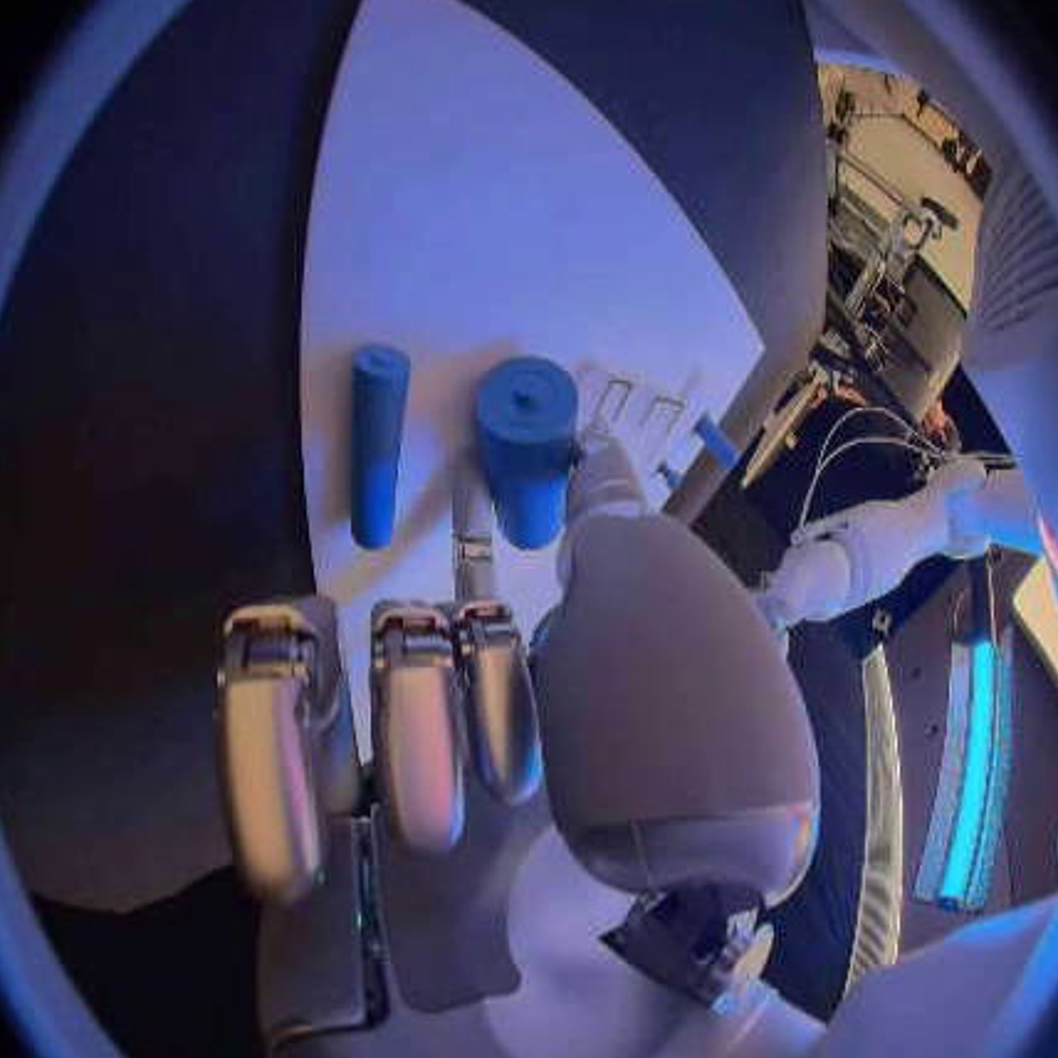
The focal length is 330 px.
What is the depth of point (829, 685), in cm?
166.7
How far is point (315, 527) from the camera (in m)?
0.094
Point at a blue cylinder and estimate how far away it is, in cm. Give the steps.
Location: (379, 443)
Endpoints: (380, 344), (380, 547)
Size in pixels = 547 - 344 = 203 px
Real size ≈ 4.9 cm
Depth = focal length * real size / size in pixels = 330 * 4.9 / 203 = 8.0 cm
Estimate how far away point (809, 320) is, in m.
0.346
